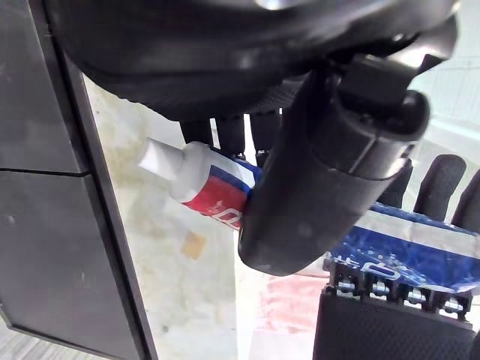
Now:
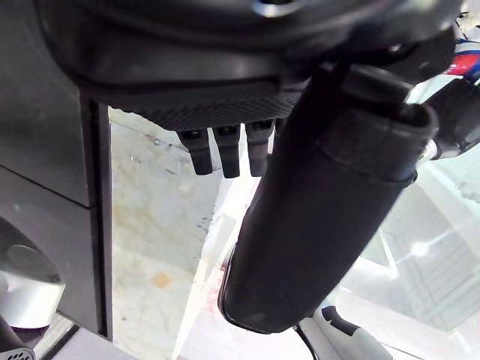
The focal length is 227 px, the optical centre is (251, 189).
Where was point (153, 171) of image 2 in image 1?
hidden
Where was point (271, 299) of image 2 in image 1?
on the gripper
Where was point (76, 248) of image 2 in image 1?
[87, 248]
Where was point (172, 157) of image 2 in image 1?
hidden
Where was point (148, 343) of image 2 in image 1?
[203, 354]
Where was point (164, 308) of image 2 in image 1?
[207, 289]
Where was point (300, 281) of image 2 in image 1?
on the gripper
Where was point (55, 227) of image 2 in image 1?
[59, 229]
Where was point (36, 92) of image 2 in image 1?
out of view
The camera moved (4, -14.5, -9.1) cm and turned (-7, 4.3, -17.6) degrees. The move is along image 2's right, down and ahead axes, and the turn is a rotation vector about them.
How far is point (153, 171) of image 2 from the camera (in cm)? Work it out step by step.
Match in image 1: hidden, so can't triangulate
Estimated depth ~ 28.0 cm
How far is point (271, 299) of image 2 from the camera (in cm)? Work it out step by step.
Match in image 1: it moves with the camera, so can't triangulate
Estimated depth ~ 7.0 cm
